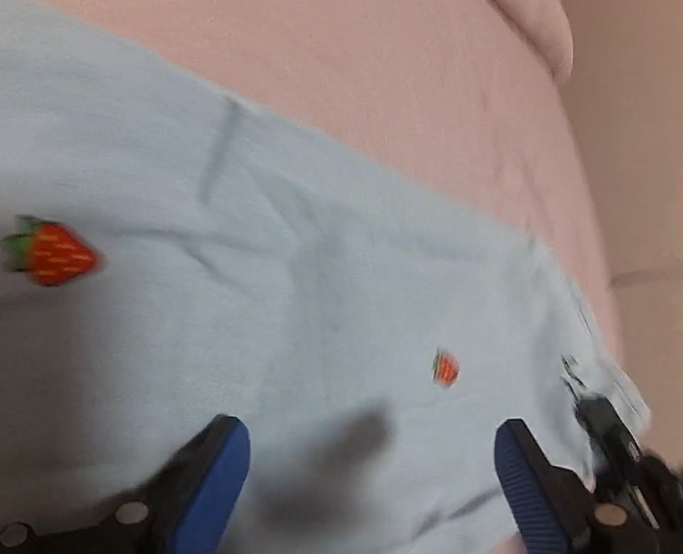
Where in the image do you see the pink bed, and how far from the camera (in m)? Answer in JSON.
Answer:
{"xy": [304, 21], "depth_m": 0.202}

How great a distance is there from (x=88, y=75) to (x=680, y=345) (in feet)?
3.383

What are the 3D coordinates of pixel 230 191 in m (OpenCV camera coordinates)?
(-0.038, -0.030, 0.146)

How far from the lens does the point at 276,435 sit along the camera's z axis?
0.138 metres

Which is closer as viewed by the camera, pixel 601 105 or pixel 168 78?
pixel 168 78

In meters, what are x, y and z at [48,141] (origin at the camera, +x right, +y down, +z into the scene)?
(-0.083, -0.039, 0.101)

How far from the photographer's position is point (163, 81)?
0.441 ft

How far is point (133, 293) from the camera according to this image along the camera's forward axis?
11.3 centimetres

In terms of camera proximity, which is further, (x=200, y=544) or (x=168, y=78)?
(x=168, y=78)

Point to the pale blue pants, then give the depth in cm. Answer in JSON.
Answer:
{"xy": [174, 303], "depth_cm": 12.2}

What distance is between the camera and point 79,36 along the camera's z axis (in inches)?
4.40

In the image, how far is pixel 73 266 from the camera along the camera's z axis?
3.96 inches

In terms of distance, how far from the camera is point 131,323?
0.110 meters

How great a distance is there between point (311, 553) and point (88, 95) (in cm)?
16.6

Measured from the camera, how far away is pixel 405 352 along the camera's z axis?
197 millimetres

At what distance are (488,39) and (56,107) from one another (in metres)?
0.473

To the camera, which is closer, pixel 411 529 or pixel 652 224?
pixel 411 529

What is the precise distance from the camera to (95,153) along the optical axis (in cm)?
11.1

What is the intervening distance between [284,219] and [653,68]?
111.2cm
